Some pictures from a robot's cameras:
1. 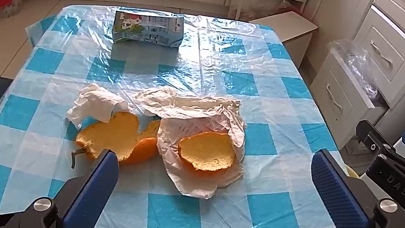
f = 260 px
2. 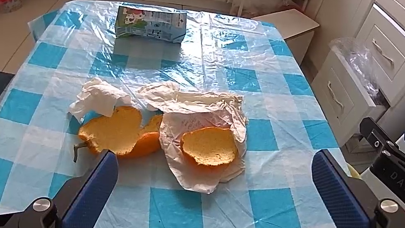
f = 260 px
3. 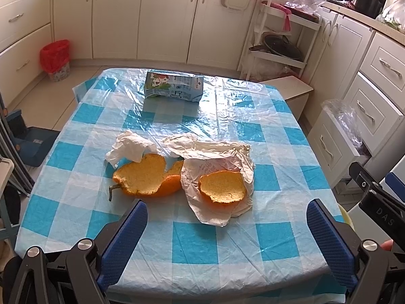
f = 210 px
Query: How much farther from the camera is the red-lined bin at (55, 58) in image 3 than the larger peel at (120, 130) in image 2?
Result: 681 mm
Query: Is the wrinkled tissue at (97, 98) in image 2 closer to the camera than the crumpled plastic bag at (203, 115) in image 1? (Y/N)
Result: Y
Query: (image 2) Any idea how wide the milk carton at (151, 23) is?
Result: About 54 mm
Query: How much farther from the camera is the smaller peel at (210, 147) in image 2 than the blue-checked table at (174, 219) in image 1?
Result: 57 mm
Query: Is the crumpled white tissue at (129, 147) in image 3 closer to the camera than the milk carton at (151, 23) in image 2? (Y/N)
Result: Y
